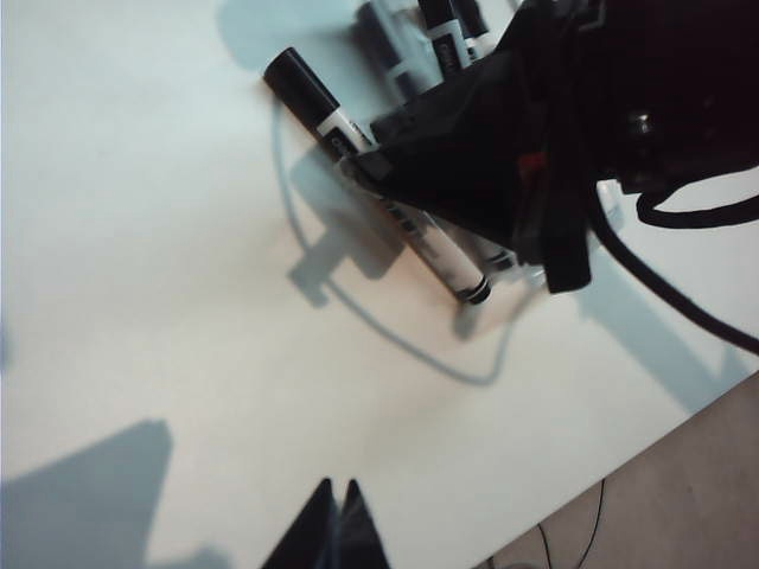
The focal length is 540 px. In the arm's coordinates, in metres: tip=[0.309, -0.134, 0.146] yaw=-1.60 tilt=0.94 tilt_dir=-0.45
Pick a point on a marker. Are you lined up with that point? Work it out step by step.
Marker: pixel (288, 76)
Where the gripper would land if it went straight down: (196, 479)
Error right in the picture ~ 0.011 m
Error up in the picture ~ 0.161 m
Picture right, in the arm's axes = (cos(yaw), sin(yaw)) = (cos(-1.60), sin(-1.60)) = (-0.029, -1.000)
Picture up, in the arm's axes = (-sin(yaw), cos(yaw)) = (1.000, -0.029)
Move = error right * picture right + error up * picture up = 0.011 * (-0.029, -1.000) + 0.161 * (1.000, -0.029) = (0.161, -0.016) m
Goal = tip + move = (0.309, -0.134) + (0.161, -0.016) = (0.470, -0.150) m
Distance to move = sqrt(0.161**2 + (-0.016)**2) = 0.162 m
Lined up (within 0.02 m)? 0.162 >= 0.02, so no
